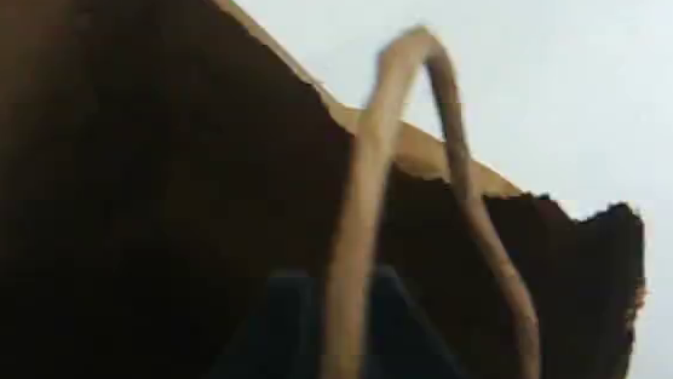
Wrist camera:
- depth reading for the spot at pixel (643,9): 677 mm
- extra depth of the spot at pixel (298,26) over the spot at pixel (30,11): 346 mm
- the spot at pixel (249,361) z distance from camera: 95 mm
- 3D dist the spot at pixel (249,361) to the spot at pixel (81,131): 235 mm
